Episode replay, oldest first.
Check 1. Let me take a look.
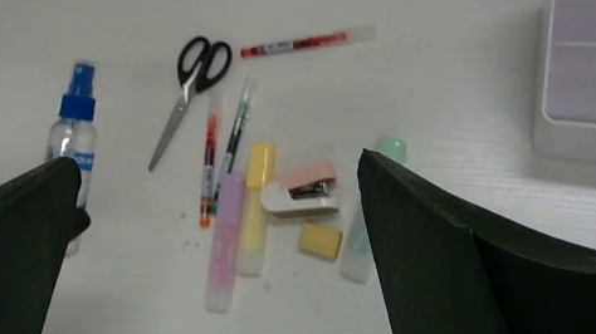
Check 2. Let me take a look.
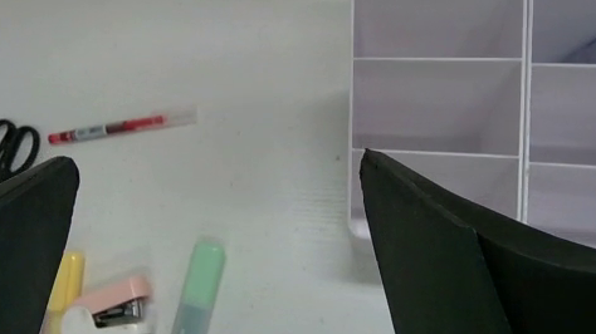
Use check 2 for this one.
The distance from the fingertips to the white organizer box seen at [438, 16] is 224 millimeters.
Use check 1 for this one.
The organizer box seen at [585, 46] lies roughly 288 millimeters from the fingertips.
